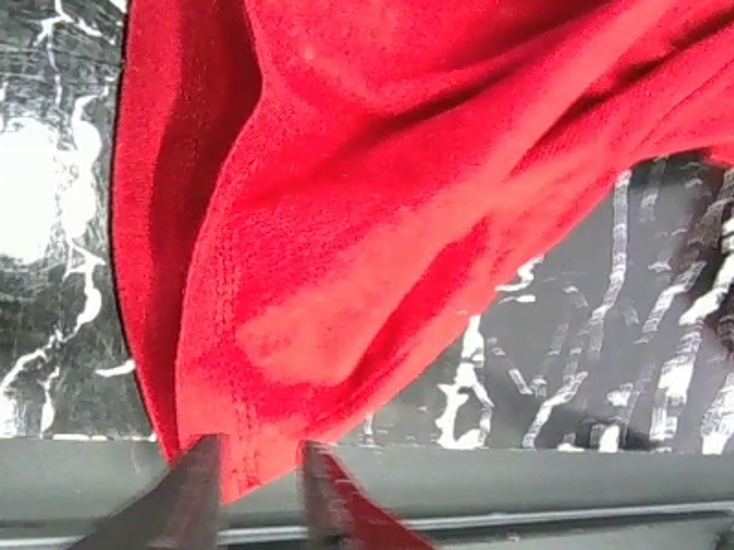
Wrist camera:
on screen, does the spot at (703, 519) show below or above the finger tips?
below
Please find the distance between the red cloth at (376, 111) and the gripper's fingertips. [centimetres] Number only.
11.8
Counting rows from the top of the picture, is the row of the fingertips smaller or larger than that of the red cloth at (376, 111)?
larger
